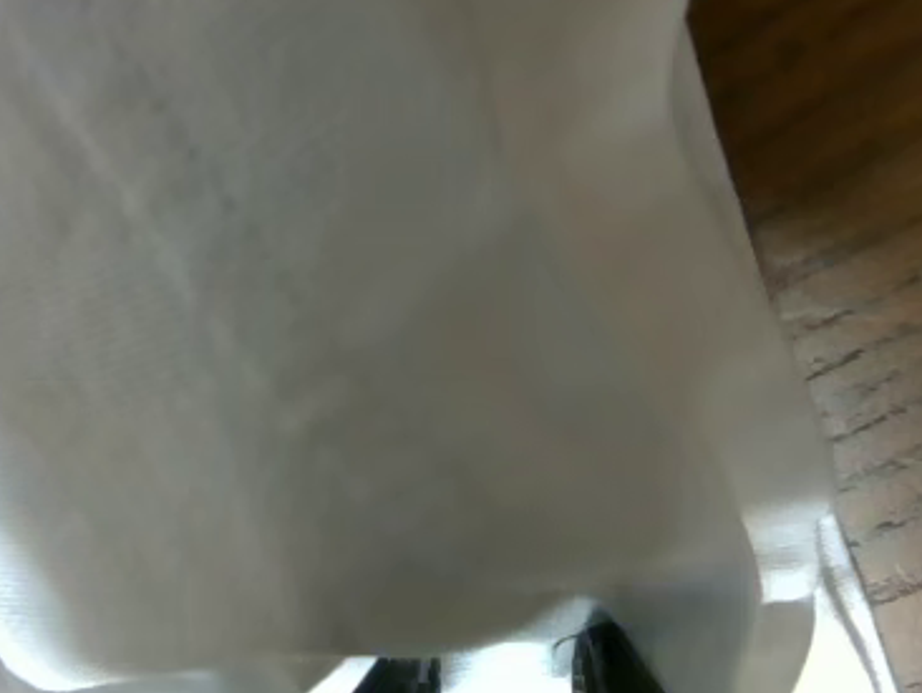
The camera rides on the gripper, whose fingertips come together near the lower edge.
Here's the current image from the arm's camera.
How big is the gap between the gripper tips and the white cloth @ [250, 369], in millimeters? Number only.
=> 47
